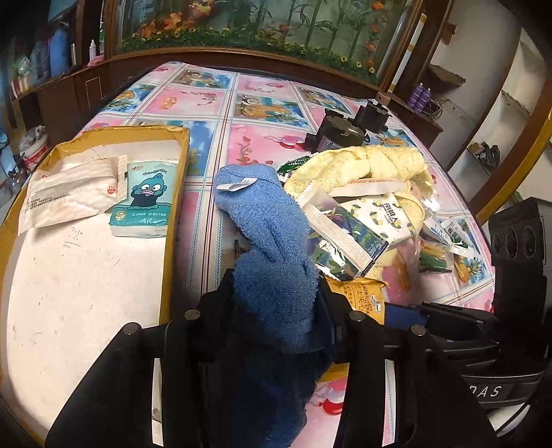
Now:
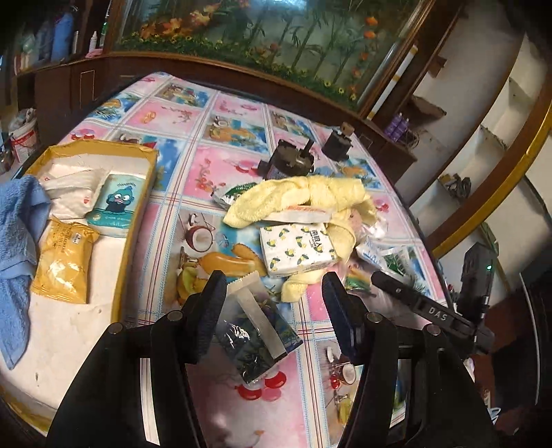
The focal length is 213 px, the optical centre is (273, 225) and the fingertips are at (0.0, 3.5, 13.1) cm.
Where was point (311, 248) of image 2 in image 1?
[388, 224]
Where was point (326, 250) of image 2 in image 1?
[404, 225]
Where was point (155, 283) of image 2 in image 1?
[208, 287]
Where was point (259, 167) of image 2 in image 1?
[307, 140]
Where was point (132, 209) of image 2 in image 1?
[167, 200]
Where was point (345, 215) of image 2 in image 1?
[407, 187]
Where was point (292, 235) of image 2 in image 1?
[365, 212]
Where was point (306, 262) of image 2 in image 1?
[386, 241]
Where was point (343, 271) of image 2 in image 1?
[416, 249]
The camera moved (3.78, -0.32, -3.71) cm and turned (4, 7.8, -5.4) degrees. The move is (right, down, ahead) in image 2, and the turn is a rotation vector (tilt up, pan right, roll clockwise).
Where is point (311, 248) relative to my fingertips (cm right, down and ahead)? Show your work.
Same point in image 1: (388, 224)
Lens distortion: too large to triangulate
Depth by eye ≈ 21.7 cm
Right of the camera = (x - centre x) · depth / focal length = (311 - 273) · 21.7 / 213 = 3.9 cm
Down from the camera = (y - centre y) · depth / focal length = (248 - 225) · 21.7 / 213 = 2.3 cm
From the fingertips = (right, down, depth) - fingertips = (3.9, 2.3, 21.7) - (0.0, 3.5, 13.1) = (3.9, -1.2, 8.6) cm
Between the fingers? no
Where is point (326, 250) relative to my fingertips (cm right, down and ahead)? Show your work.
Same point in image 1: (404, 225)
Lens distortion: too large to triangulate
Depth by eye ≈ 21.8 cm
Right of the camera ≈ 5.6 cm
Down from the camera ≈ 2.6 cm
From the fingertips = (right, down, depth) - fingertips = (5.6, 2.6, 21.8) - (0.0, 3.5, 13.1) = (5.6, -0.9, 8.7) cm
Between the fingers? no
